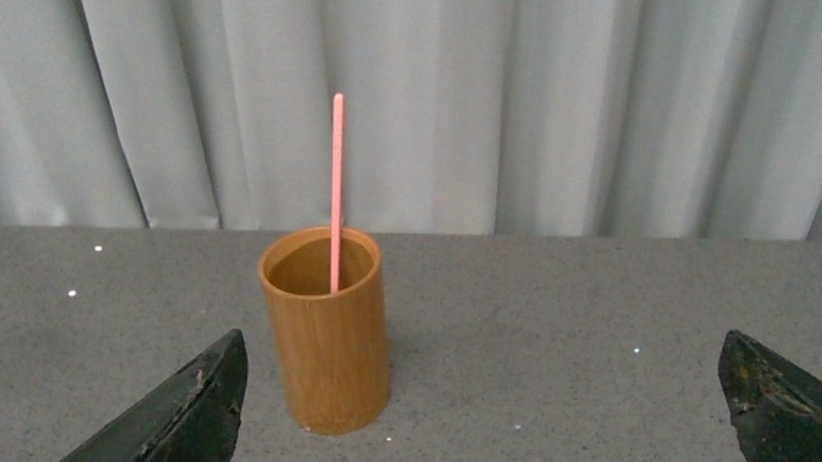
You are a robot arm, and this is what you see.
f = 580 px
Prompt: how far ahead along the gripper direction is the cup
Response: 20.4 centimetres

Prompt: gripper cam: up or down to line up with the cup?
Response: down

Prompt: Work out how far left or right the cup is from the claw.
Response: 6.8 centimetres to the left

